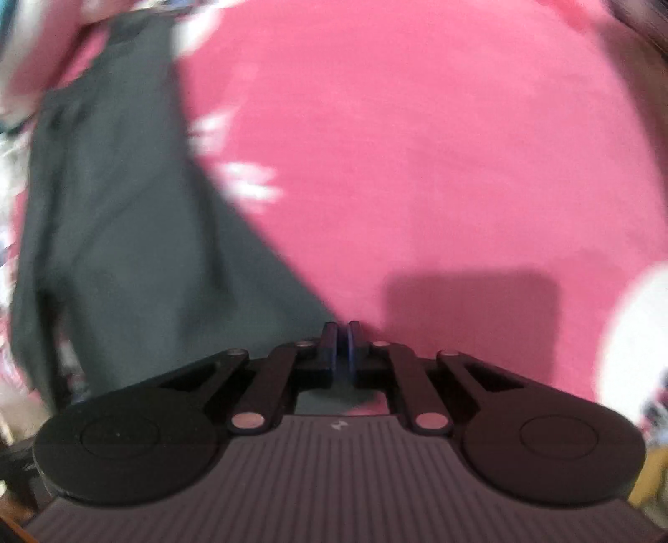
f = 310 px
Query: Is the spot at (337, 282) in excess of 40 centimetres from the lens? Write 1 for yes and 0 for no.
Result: 0
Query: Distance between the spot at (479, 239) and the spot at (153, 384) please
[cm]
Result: about 15.6 centimetres
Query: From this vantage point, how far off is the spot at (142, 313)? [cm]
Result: about 17.7 centimetres
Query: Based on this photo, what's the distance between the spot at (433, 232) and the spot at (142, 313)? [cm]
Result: about 18.8 centimetres
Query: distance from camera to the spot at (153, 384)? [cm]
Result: about 6.4 centimetres
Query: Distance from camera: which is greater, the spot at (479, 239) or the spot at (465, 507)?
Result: the spot at (479, 239)
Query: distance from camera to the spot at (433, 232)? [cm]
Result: about 15.8 centimetres
